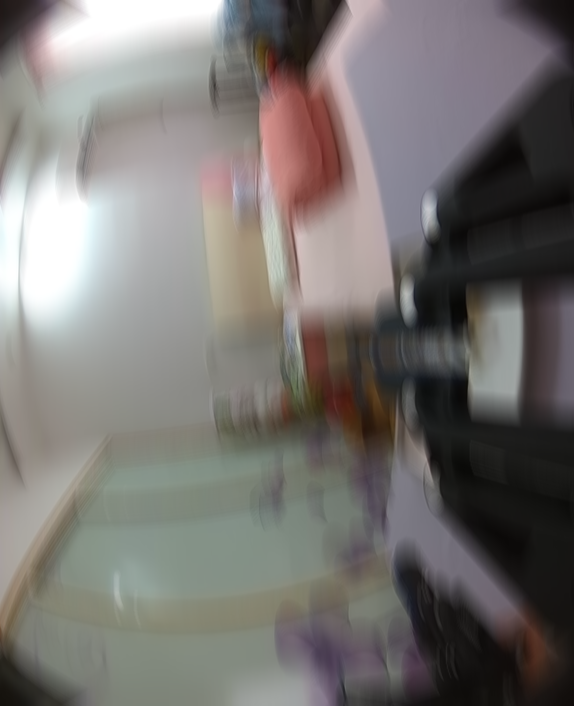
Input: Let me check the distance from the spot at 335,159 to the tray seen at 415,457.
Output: ~1.16 meters
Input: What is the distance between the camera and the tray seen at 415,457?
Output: ~0.39 meters
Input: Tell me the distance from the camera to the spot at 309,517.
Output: ~1.18 meters
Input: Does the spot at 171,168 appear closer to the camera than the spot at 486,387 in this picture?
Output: no
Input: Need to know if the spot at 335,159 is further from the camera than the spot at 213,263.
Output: no
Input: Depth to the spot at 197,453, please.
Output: ~2.00 meters
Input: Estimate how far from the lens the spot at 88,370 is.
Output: ~1.92 meters
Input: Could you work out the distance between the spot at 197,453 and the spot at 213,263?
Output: ~1.51 meters
